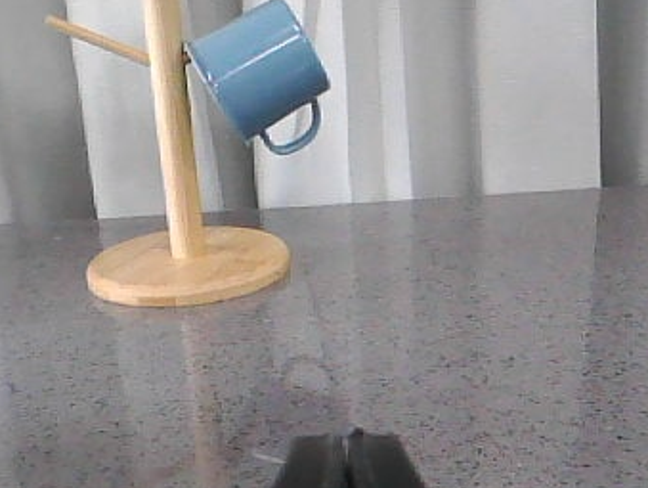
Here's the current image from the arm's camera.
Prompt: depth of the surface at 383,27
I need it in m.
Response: 0.721 m

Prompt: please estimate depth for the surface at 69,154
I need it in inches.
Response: 30.8 in

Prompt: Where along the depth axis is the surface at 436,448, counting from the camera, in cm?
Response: 38.5 cm

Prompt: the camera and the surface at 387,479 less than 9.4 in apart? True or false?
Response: true

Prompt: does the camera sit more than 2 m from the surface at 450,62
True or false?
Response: false

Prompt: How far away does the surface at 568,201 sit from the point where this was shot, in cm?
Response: 72.6 cm

